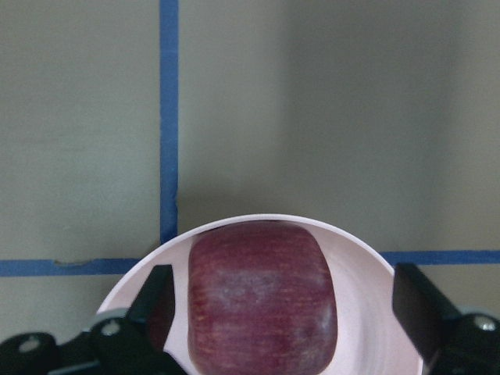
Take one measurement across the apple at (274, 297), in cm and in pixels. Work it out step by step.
Actual size ≈ 6.2 cm
Edges: (188, 297), (334, 297)
Size in pixels = 334 − 188 = 146 px
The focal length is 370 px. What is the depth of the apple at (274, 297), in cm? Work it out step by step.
Distance from the camera = focal length × actual size ÷ size in pixels = 370 × 6.2 ÷ 146 = 15.7 cm
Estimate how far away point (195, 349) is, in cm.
14.8
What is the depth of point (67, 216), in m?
0.203
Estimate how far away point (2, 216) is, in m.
0.198
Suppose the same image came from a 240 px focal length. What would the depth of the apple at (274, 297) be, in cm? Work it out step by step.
Distance from the camera = focal length × actual size ÷ size in pixels = 240 × 6.2 ÷ 146 = 10.2 cm
